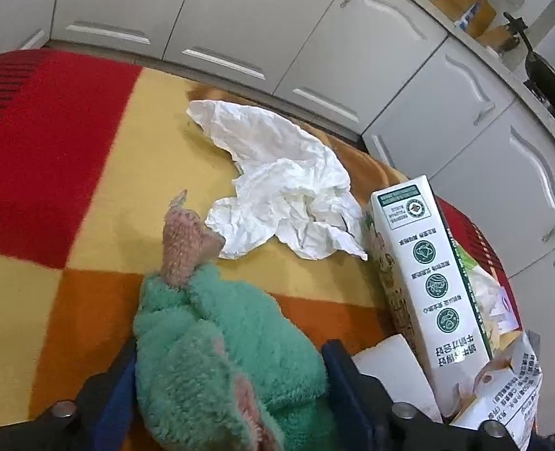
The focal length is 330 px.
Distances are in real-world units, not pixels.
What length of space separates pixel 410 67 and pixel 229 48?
2.391 feet

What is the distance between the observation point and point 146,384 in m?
0.086

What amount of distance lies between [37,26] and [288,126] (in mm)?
1144

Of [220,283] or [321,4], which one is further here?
[321,4]

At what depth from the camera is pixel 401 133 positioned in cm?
126.7

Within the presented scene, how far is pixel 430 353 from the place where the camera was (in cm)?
13.1

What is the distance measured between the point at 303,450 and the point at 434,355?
0.246 feet

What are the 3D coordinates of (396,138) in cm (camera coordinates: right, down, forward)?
(49.9, -36.8, 128.7)

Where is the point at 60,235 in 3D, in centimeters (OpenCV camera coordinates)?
(-9.1, 0.2, 11.8)

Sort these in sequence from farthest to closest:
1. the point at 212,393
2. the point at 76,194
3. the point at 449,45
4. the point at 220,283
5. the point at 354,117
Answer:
the point at 354,117 → the point at 449,45 → the point at 76,194 → the point at 220,283 → the point at 212,393

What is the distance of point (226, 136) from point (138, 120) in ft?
0.181

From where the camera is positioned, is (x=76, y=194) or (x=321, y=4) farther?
(x=321, y=4)

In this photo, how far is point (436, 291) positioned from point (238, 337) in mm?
99

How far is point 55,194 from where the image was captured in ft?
0.416

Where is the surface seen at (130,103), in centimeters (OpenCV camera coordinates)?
(-8.9, -7.9, 18.5)

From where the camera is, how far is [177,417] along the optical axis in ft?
0.259

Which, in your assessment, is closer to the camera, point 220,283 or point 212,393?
point 212,393

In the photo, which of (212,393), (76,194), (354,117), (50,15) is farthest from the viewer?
(354,117)

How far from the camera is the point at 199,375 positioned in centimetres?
8.3

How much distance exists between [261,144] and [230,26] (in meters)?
1.096

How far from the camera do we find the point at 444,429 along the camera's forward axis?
0.224ft

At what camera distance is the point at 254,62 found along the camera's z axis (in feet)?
3.839

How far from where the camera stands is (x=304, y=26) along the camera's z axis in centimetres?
105.6
